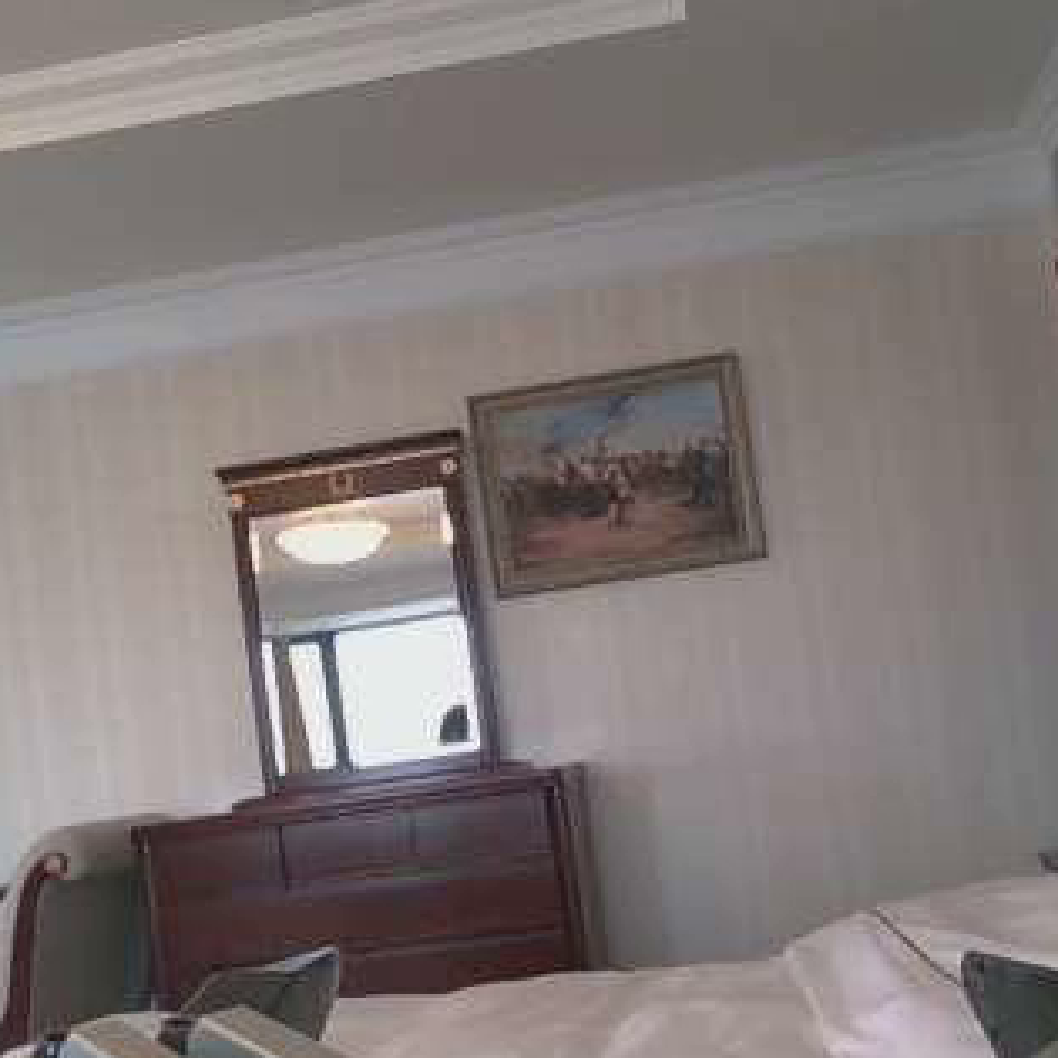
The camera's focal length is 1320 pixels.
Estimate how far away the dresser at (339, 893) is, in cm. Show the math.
Actual size ≈ 111.6 cm
Edge pixels: (151, 917), (584, 864)
Size in the image = √((584 − 151)² + (917 − 864)²) = 436 px
Depth = focal length × actual size ÷ size in the image = 1320 × 111.6 ÷ 436 = 337.9 cm
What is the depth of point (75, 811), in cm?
380.5
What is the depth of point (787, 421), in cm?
366.8
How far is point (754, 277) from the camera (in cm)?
368.8
